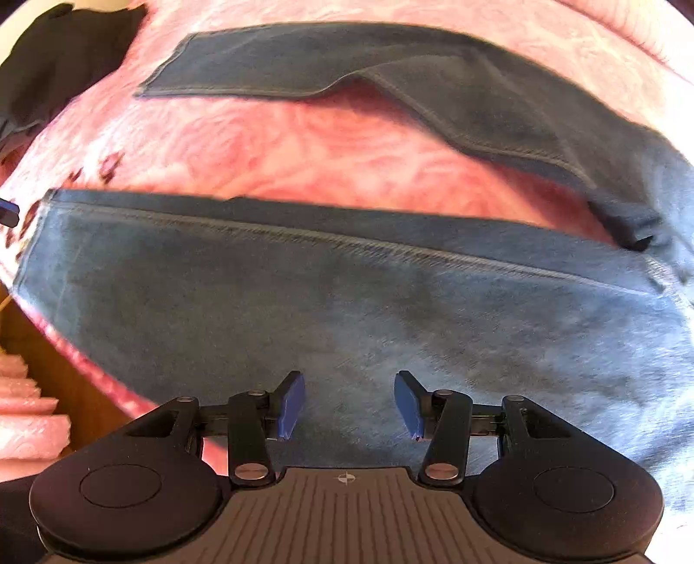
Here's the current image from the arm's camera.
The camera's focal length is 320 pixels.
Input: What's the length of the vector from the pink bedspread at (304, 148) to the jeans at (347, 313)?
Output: Looks like 15 cm.
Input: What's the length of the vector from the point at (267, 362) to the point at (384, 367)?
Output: Looks like 7 cm.
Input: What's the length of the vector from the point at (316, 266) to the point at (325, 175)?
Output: Looks like 8 cm.
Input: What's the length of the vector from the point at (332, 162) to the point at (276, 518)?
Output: Looks like 25 cm.
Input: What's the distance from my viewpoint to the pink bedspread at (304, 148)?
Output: Roughly 25 cm.
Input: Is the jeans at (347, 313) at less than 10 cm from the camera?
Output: No.
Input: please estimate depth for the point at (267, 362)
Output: 20 cm or so.
